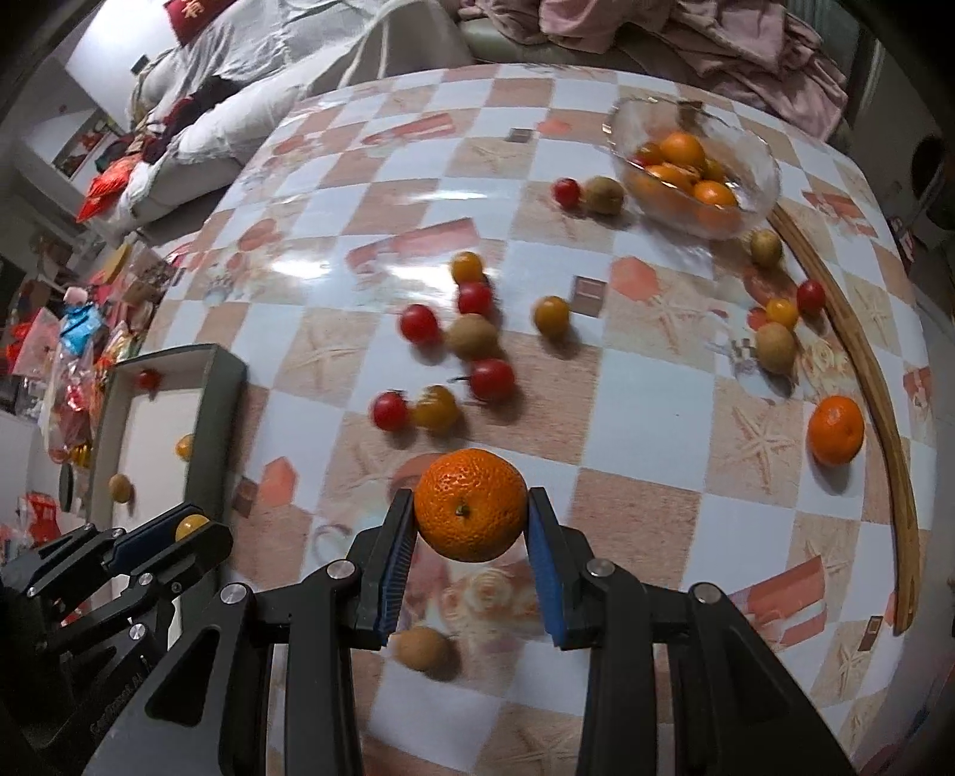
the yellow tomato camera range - 124 mm
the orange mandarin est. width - 33 mm
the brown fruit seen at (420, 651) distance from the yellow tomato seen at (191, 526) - 119 mm
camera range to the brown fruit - 140 mm
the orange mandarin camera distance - 102 mm
